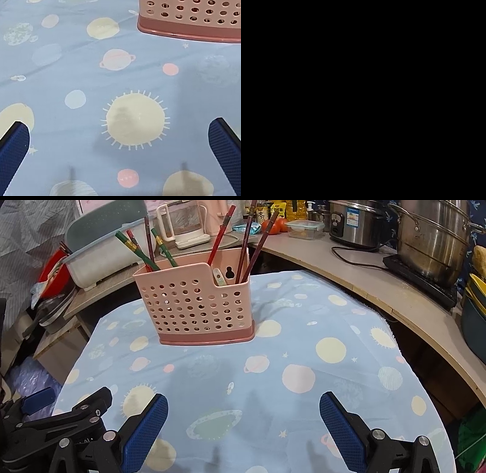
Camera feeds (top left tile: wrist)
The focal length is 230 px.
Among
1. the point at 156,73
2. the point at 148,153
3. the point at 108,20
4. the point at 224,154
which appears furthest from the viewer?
the point at 108,20

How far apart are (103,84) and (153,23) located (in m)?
0.108

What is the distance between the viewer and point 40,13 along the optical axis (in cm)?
34.0

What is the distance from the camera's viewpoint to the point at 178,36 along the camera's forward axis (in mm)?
289

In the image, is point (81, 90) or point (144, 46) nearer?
point (81, 90)

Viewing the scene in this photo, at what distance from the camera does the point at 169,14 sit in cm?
26.9

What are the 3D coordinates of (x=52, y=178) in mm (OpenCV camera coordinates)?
(-67, 83, 210)

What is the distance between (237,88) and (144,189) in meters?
0.156

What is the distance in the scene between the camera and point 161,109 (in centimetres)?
24.0

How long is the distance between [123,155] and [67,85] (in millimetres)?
108

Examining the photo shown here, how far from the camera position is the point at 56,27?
0.319 m

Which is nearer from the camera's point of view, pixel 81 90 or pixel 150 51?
pixel 81 90

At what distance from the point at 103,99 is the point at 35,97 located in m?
0.083

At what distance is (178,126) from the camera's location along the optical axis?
0.229 m

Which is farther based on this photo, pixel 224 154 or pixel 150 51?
pixel 150 51

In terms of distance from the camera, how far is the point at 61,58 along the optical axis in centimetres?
28.7

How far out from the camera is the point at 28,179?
0.685 feet

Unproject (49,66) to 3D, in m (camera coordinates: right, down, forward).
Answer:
(-0.092, -0.039, 0.281)

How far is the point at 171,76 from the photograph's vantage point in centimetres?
26.1

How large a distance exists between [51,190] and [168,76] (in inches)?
7.11

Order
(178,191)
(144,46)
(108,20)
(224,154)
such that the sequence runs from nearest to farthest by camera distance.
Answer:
(224,154)
(178,191)
(144,46)
(108,20)

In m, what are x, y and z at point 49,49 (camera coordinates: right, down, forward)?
(-0.099, -0.065, 0.296)

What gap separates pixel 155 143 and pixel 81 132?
7.6 cm
